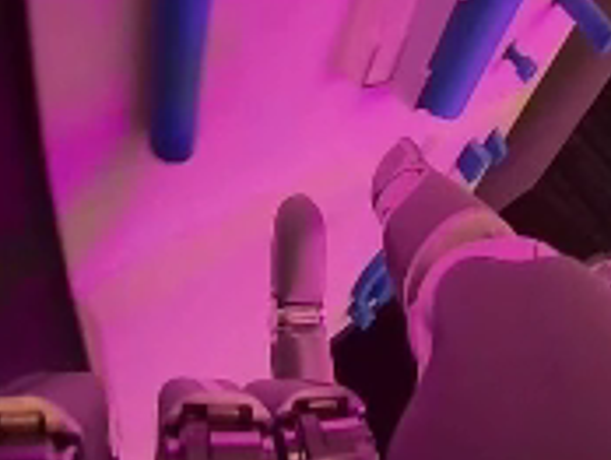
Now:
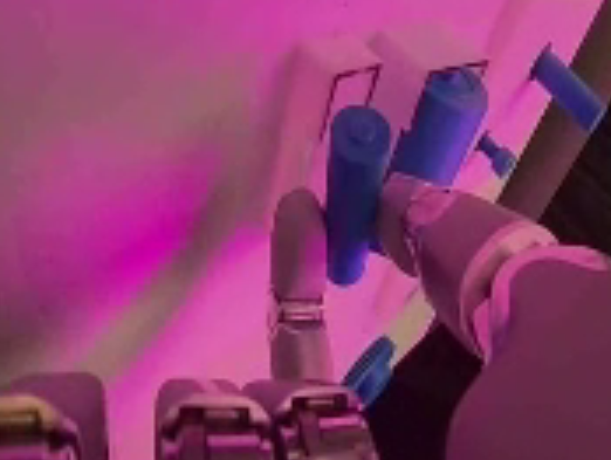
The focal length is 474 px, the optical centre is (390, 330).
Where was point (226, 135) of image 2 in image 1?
out of view
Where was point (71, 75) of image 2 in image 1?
out of view
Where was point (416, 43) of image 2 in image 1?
out of view
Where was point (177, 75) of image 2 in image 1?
out of view
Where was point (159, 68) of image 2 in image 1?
out of view
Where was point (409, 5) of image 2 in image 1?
out of view
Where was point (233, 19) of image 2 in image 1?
out of view
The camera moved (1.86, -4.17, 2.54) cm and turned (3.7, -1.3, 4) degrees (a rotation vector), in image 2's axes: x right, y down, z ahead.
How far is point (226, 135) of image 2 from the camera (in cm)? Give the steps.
In image 1: out of view, so can't triangulate
Depth by eye: about 10.9 cm
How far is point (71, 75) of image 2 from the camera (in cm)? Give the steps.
In image 1: out of view, so can't triangulate
Depth by eye: about 6.8 cm
